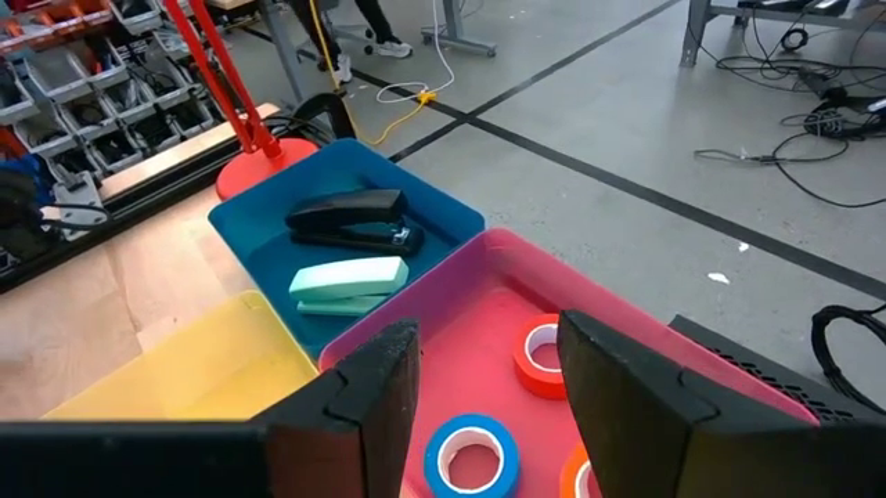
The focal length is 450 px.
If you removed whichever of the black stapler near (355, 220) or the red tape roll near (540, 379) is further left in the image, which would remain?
the red tape roll
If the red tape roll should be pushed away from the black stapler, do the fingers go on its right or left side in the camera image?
left
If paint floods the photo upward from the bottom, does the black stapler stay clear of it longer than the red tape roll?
yes
